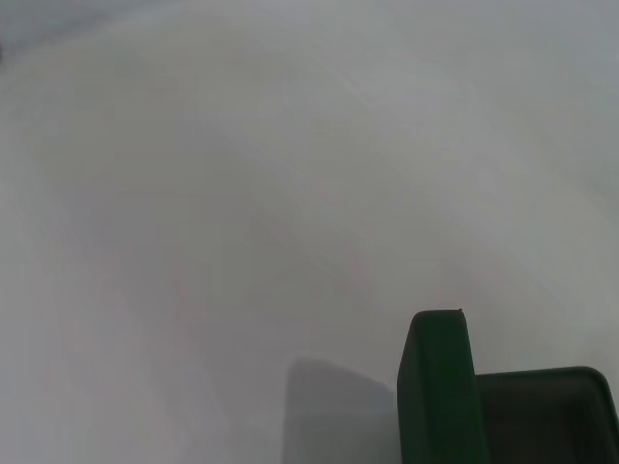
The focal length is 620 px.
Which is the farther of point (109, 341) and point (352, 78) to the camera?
point (352, 78)

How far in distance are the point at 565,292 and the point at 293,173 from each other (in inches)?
6.07

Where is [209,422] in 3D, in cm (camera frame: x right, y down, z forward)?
(-4.3, 8.3, 26.8)

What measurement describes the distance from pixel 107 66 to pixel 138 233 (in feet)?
0.36

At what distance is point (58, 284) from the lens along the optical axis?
289 mm

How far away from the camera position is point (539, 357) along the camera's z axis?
0.981 ft

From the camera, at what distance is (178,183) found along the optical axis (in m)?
0.32

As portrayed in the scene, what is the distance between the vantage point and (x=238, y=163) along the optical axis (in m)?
0.34

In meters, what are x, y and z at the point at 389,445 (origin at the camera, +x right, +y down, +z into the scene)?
(0.035, 0.093, 0.270)

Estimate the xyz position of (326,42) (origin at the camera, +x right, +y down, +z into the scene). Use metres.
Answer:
(0.011, -0.119, 0.388)

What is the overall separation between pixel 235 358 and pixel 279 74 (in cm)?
17.6

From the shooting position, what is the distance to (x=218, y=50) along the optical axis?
1.220 ft

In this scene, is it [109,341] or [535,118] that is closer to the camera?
[109,341]

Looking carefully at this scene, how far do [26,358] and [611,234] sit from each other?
302 millimetres

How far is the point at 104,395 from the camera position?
268 millimetres

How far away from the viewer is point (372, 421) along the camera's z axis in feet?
0.90

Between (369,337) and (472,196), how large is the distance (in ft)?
0.35

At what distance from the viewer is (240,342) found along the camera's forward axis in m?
0.29

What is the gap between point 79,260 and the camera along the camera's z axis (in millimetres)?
296

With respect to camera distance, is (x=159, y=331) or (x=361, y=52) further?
(x=361, y=52)

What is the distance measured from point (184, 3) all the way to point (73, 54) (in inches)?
3.03
